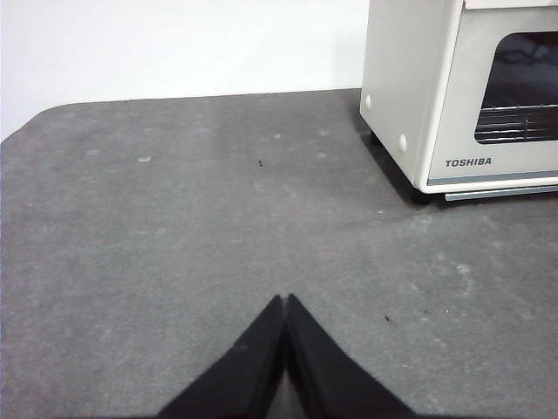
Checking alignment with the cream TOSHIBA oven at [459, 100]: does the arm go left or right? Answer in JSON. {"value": "right"}
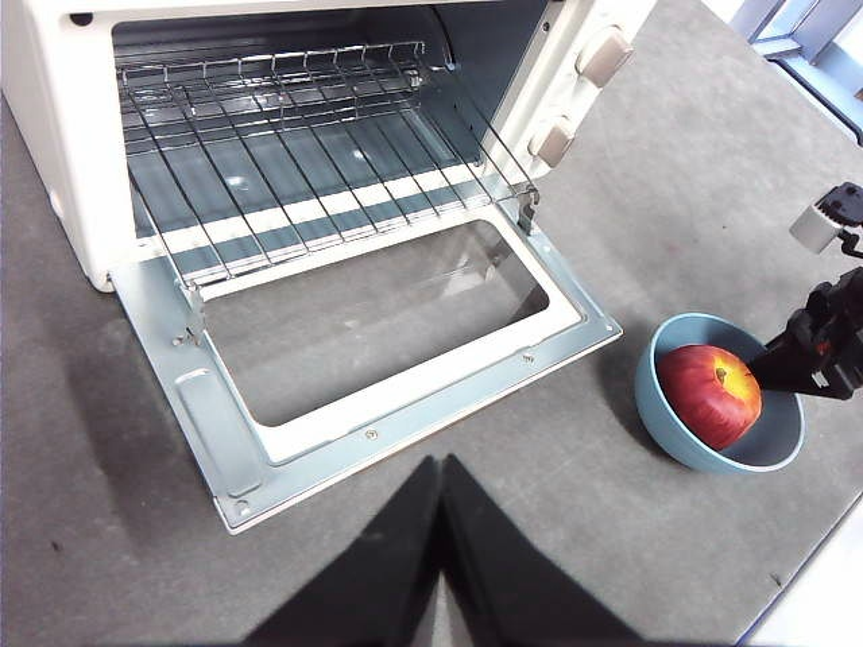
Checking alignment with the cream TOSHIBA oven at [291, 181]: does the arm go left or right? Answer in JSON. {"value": "left"}
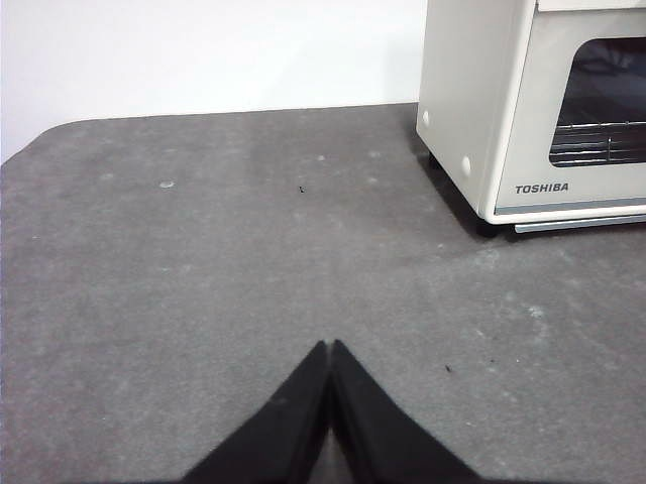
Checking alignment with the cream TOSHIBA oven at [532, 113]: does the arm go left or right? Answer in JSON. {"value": "right"}
